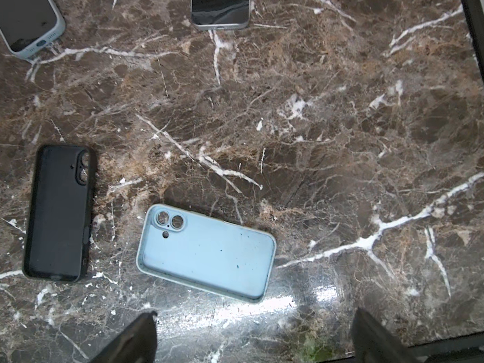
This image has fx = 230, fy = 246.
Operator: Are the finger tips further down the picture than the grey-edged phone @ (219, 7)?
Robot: yes
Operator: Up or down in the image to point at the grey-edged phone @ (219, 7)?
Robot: up
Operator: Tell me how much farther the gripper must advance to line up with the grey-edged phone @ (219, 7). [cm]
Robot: 27.2
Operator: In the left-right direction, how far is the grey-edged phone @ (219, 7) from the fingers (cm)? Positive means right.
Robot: -3.8
